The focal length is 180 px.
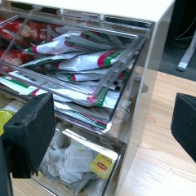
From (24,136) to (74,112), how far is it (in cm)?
7.3

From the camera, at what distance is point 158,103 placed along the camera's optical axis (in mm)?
410

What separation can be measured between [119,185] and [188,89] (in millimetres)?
299

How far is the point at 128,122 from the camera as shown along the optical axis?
0.610 ft

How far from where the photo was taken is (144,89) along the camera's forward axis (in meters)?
0.175

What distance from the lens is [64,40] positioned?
0.162 metres

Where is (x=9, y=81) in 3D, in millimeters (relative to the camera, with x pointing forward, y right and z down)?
(169, -85, -16)

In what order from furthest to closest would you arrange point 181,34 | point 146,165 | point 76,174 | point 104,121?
point 181,34
point 146,165
point 76,174
point 104,121

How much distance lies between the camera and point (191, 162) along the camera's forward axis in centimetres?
30.8

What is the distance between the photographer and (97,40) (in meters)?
0.178

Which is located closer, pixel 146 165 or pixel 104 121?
pixel 104 121

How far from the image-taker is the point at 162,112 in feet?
1.276

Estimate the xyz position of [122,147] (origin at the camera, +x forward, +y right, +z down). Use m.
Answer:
(0.204, 0.029, 0.057)

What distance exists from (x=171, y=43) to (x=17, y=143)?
5.683ft

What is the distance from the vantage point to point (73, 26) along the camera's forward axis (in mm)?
179

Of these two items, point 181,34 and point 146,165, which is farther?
point 181,34

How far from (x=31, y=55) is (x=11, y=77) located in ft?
0.112
